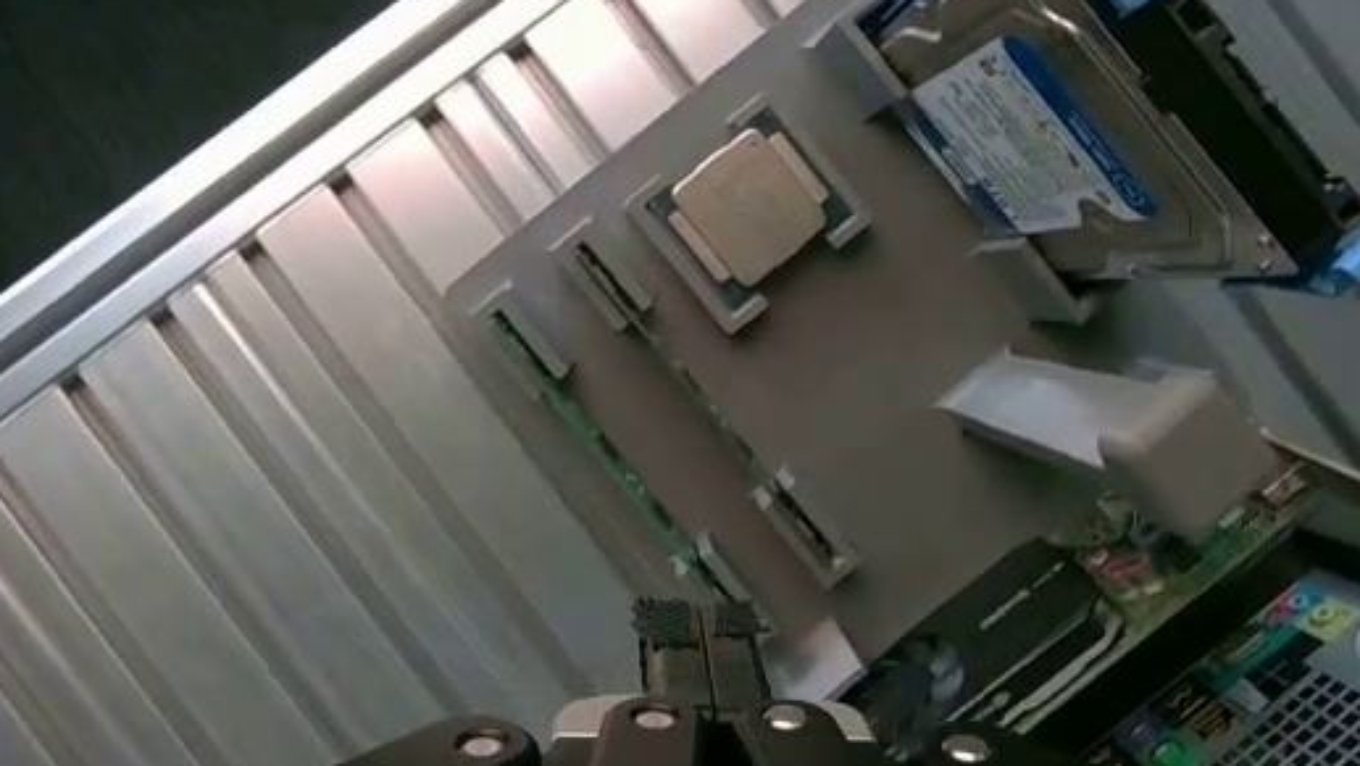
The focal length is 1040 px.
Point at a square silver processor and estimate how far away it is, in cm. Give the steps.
Position in the image: (748, 209)
Edges: (691, 253), (804, 163)
Size in the image = √((804 - 691)² + (253 - 163)²) = 144 px
Real size ≈ 5.0 cm
Distance from the camera = focal length · real size / size in the image = 1040 · 5.0 / 144 = 36.1 cm
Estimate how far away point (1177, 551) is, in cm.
30.2
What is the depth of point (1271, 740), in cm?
31.0
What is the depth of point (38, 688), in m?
0.364
